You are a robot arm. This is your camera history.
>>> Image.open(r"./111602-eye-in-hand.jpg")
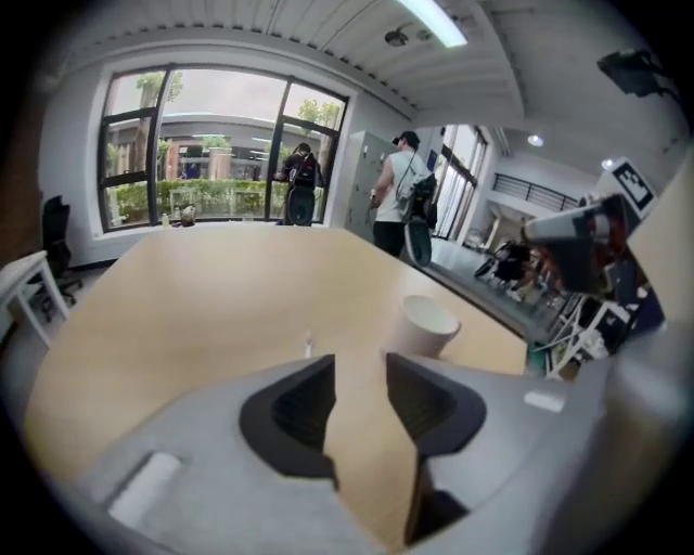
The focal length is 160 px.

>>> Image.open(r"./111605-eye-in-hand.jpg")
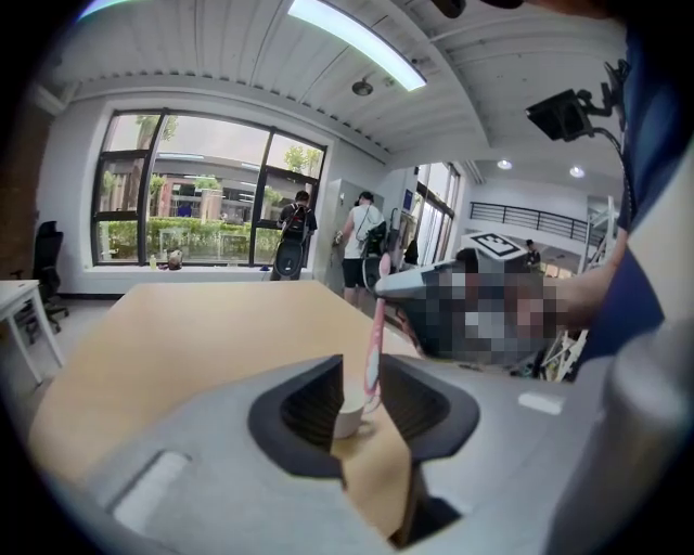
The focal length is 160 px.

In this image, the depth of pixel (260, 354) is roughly 341 mm.
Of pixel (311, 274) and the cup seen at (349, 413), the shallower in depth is the cup seen at (349, 413).
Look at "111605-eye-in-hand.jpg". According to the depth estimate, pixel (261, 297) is 628 mm from the camera.
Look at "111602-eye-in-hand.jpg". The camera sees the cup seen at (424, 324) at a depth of 177 mm.
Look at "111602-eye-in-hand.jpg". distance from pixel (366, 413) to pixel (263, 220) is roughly 2525 mm
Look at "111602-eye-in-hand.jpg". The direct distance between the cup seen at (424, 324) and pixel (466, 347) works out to 172 mm.
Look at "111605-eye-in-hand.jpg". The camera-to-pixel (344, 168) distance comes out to 2322 mm.
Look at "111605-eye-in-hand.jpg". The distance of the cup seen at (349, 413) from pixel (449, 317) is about 180 mm.
